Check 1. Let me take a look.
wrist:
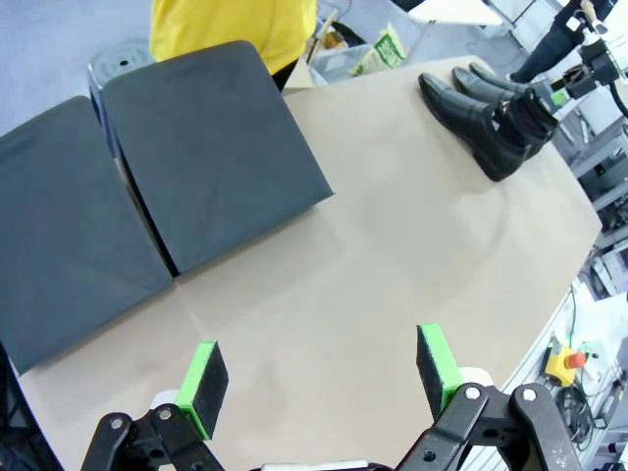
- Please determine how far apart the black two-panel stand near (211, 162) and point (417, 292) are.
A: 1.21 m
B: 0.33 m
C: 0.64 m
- B
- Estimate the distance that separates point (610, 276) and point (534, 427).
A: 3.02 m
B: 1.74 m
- A
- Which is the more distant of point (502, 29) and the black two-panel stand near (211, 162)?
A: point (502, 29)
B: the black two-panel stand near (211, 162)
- A
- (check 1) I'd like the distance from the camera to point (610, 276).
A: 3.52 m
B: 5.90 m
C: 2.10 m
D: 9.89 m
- C
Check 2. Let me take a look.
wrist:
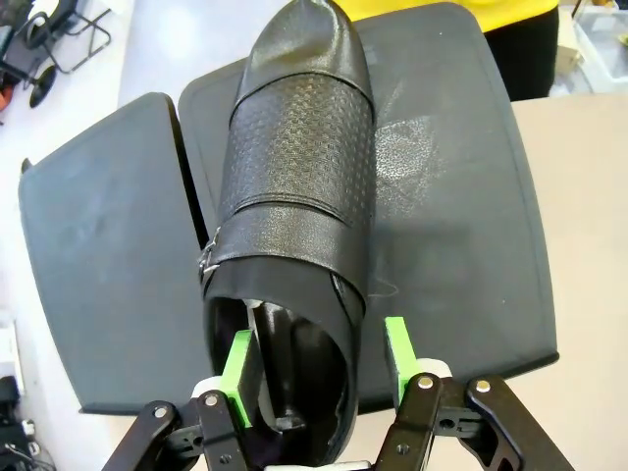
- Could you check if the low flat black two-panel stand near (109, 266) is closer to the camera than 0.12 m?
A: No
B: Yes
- A
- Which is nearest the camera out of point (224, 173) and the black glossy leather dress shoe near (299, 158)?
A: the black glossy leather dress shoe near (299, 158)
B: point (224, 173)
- A
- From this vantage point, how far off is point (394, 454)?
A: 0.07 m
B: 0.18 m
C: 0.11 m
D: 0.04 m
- A
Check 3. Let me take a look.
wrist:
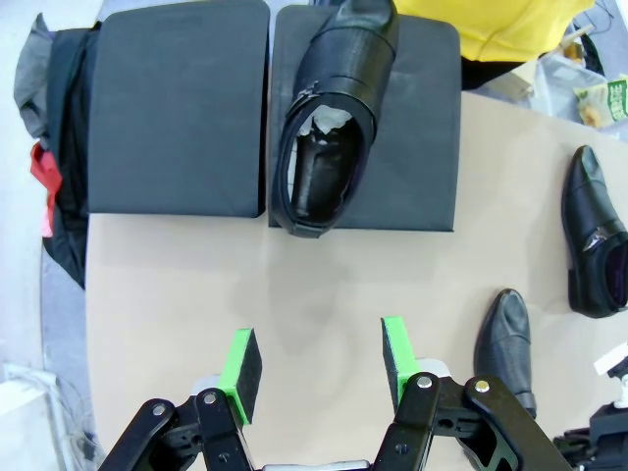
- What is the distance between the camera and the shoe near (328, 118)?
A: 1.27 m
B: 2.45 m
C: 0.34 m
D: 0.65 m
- C
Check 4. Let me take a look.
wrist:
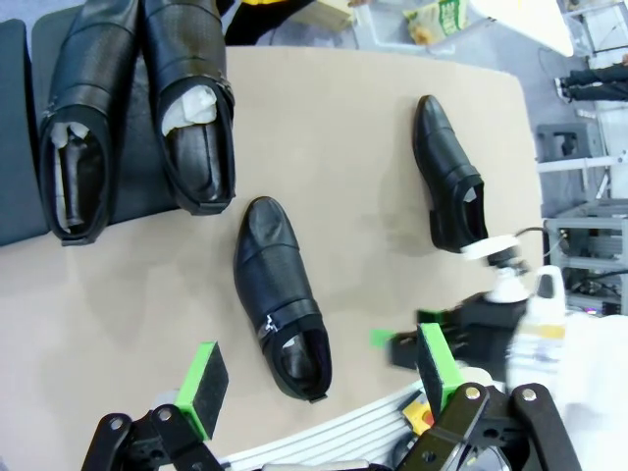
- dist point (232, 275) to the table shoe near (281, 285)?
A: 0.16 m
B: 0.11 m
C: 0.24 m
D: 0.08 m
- D
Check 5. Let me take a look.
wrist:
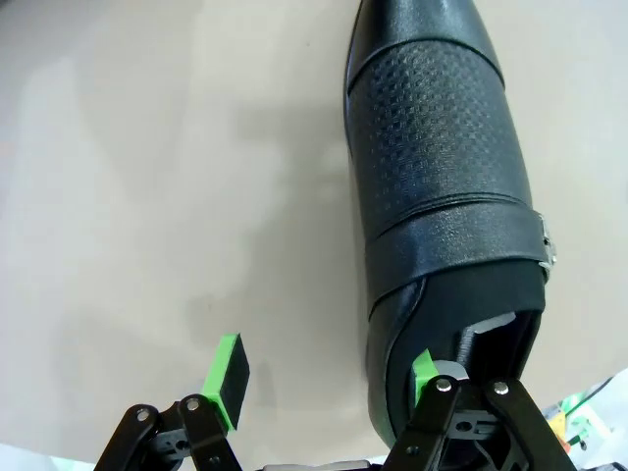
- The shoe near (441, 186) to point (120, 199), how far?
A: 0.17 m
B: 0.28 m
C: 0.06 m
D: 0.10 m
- A
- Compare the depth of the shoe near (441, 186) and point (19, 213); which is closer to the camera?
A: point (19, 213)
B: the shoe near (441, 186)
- B
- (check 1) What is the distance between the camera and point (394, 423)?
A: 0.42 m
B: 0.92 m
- A
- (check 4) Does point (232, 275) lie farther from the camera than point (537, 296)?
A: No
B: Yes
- B
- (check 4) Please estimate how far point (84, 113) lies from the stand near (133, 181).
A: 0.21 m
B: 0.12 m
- B
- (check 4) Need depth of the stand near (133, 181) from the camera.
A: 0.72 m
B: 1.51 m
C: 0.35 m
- C
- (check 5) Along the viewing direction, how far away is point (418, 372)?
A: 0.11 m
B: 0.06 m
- A
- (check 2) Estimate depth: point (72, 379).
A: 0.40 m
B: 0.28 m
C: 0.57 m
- B
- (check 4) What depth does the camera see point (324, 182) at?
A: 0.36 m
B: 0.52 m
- B
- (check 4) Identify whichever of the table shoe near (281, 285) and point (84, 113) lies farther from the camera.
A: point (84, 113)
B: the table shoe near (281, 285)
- B
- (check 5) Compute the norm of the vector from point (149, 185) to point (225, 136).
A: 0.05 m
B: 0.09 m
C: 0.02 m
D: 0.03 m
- A
